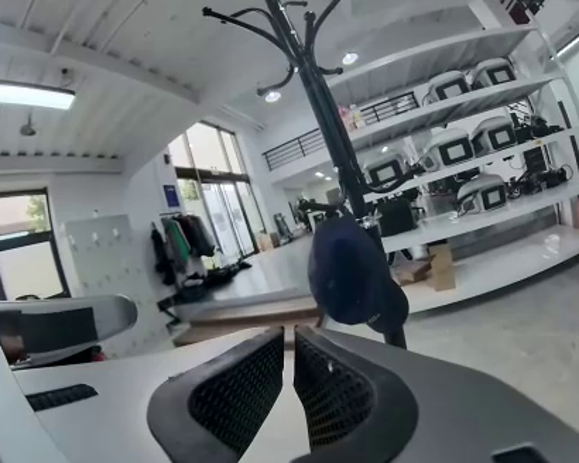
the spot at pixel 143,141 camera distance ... 2.63 metres
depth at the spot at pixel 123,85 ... 1.51 metres
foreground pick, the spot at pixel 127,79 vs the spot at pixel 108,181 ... The spot at pixel 127,79
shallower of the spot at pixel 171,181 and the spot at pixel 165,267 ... The spot at pixel 165,267
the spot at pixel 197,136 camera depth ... 5.00 metres
